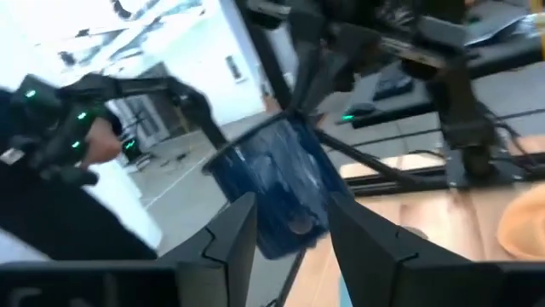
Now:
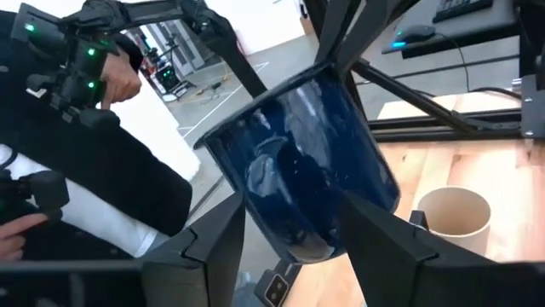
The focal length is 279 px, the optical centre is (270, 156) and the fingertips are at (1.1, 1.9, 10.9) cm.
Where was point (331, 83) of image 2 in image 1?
[299, 125]
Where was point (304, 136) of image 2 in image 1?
[284, 164]
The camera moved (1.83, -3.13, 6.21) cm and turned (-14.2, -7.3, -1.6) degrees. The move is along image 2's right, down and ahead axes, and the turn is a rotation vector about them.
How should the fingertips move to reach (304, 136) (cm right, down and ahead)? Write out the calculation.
Match in image 1: (284, 164)
Lens distortion: small
Corrected for the turn = (284, 164) rotated by (14.2, 7.3, 1.6) degrees = (322, 94)
Shift in y = 94 - 136 = -42 px
Pixels from centre = 94 - 156 = -62 px
Depth = (focal length * move down - pixels from centre * move ahead) / shift = (279 * (-3.13) - (-62) * 6.21) / (-42) = (-873.27 - (-385.02)) / (-42) = -488.25 / (-42) = 11.6 cm
Right of the camera = (x - centre x) * depth / focal length = (304 - 270) * 11.6 / 279 = 1.4 cm
Down from the camera = (y - centre y) * depth / focal length = (136 - 156) * 11.6 / 279 = -0.8 cm
From the fingertips = (right, down, depth) - fingertips = (1.4, -0.8, 11.6) - (1.1, 1.9, 10.9) = (0.3, -2.7, 0.7) cm
Between the fingers? no
